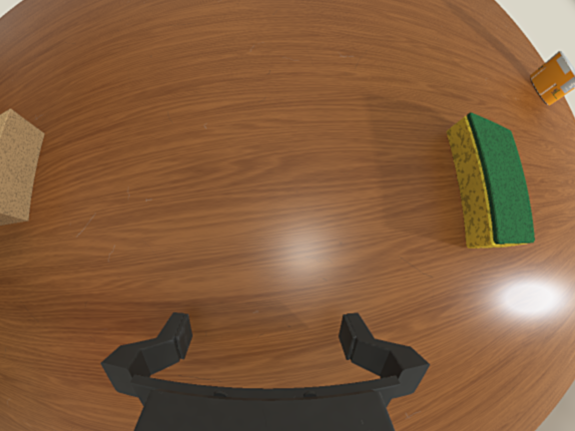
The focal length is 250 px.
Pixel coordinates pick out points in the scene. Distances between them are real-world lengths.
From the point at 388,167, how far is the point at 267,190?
0.094m

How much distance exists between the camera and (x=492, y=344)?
0.159 meters

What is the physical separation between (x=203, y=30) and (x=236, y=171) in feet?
0.536

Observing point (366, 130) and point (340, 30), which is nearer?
point (366, 130)

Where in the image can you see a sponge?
[490,184]

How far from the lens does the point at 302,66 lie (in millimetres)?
188

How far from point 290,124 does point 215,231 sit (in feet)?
0.306

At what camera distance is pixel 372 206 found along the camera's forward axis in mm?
168

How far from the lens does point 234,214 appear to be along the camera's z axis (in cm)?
15.4

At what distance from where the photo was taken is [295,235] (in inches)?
6.15

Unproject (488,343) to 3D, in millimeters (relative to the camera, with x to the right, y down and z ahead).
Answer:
(194, 113, 159)

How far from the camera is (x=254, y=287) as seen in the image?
0.479ft

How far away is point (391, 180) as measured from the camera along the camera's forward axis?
0.174 m

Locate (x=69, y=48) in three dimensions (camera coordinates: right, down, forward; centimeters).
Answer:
(-25.8, -21.8, 17.2)

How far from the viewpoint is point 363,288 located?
0.155 metres

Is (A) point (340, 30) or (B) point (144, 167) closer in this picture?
(B) point (144, 167)
